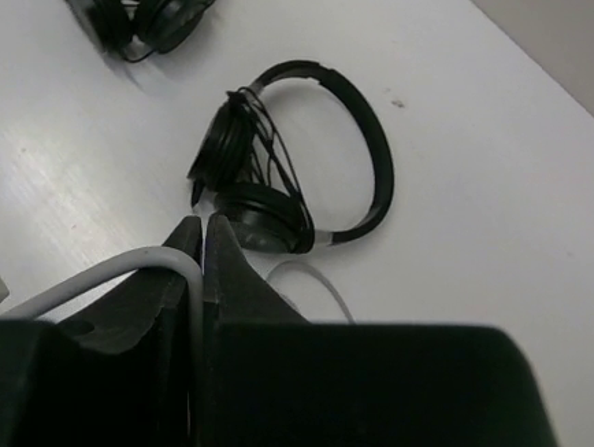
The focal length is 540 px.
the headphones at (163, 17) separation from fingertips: 0.317 m.
